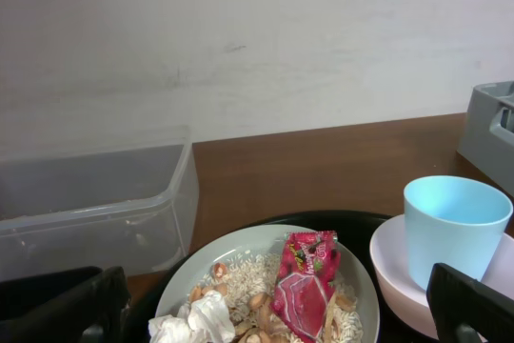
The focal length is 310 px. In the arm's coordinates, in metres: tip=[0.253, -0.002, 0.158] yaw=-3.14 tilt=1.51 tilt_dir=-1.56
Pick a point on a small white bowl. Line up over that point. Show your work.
Small white bowl: at (513, 275)
Where the gripper would land: below the image
Offset right in the image: about 0.173 m
Offset up in the image: about 0.104 m
Image right, in the arm's axes = (cos(yaw), sin(yaw)) = (cos(-3.14), sin(-3.14)) = (-1.000, -0.002)
Image up, in the arm's axes = (-sin(yaw), cos(yaw)) = (0.002, -1.000)
Move = offset right * image right + offset up * image up = 0.173 * (-1.000, -0.002) + 0.104 * (0.002, -1.000) = (-0.173, -0.104) m
Goal = tip + move = (0.253, -0.002) + (-0.173, -0.104) = (0.080, -0.106) m
Length of the move = sqrt((-0.173)^2 + (-0.104)^2) = 0.202 m
Lined up before the move (within 0.02 m)? 0.202 >= 0.02, so no
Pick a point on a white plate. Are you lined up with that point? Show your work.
White plate: at (259, 239)
Where the gripper would land: below the image
Offset right in the image: about -0.038 m
Offset up in the image: about 0.190 m
Image right, in the arm's axes = (cos(yaw), sin(yaw)) = (cos(-3.14), sin(-3.14)) = (-1.000, -0.002)
Image up, in the arm's axes = (-sin(yaw), cos(yaw)) = (0.002, -1.000)
Move = offset right * image right + offset up * image up = -0.038 * (-1.000, -0.002) + 0.190 * (0.002, -1.000) = (0.038, -0.190) m
Goal = tip + move = (0.253, -0.002) + (0.038, -0.190) = (0.291, -0.192) m
Length of the move = sqrt(0.038^2 + (-0.190)^2) = 0.194 m
Lined up (within 0.02 m)? 0.194 >= 0.02, so no
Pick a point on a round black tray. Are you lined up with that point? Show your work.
Round black tray: at (354, 224)
Where the gripper would land: below the image
Offset right in the image: about 0.069 m
Offset up in the image: about 0.210 m
Image right, in the arm's axes = (cos(yaw), sin(yaw)) = (cos(-3.14), sin(-3.14)) = (-1.000, -0.002)
Image up, in the arm's axes = (-sin(yaw), cos(yaw)) = (0.002, -1.000)
Move = offset right * image right + offset up * image up = 0.069 * (-1.000, -0.002) + 0.210 * (0.002, -1.000) = (-0.069, -0.210) m
Goal = tip + move = (0.253, -0.002) + (-0.069, -0.210) = (0.184, -0.212) m
Length of the move = sqrt((-0.069)^2 + (-0.210)^2) = 0.221 m
Lined up (within 0.02 m)? 0.221 >= 0.02, so no
